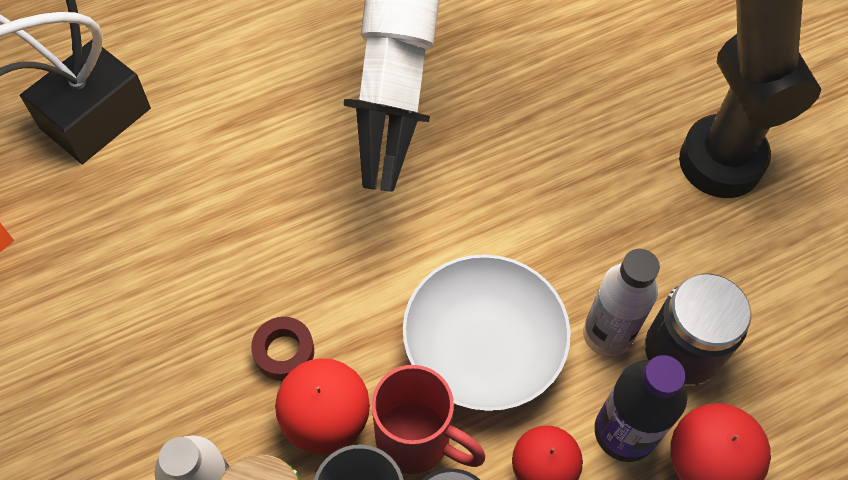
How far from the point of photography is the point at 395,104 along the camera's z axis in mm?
822

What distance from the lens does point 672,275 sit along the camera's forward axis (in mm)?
936

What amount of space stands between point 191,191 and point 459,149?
0.28 m

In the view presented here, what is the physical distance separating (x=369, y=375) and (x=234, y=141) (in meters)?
0.30

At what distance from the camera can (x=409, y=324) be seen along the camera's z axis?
0.87m

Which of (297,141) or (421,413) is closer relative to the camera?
(421,413)

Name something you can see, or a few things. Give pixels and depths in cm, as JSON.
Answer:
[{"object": "bowl", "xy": [488, 330], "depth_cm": 90.2}, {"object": "bottle", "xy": [190, 460], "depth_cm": 72.1}]

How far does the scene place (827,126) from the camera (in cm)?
102.2

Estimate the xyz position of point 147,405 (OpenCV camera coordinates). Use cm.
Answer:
(-25.2, 15.1, 86.7)

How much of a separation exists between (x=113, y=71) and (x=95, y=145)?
3.12 inches

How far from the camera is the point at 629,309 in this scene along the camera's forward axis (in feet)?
2.63

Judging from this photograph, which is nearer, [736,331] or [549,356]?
[736,331]

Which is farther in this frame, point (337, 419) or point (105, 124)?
point (105, 124)

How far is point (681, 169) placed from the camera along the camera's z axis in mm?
994

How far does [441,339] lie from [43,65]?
45.3 cm

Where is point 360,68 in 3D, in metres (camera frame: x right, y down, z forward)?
(-0.070, -0.190, 1.050)

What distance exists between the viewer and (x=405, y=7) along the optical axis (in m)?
0.80

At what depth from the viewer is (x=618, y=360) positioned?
2.933ft
